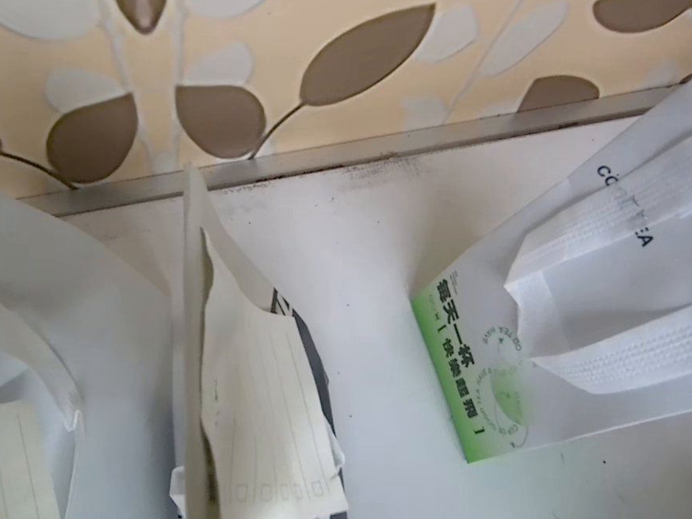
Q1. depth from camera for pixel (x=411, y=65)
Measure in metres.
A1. 0.457 metres

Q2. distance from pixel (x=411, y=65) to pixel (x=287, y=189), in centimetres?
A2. 13.9 centimetres

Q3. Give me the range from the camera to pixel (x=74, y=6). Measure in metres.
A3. 0.299 metres

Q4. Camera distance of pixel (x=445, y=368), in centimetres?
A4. 40.0 centimetres

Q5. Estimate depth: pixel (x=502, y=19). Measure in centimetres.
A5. 45.2 centimetres

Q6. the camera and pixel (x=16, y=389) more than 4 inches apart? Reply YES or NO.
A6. YES

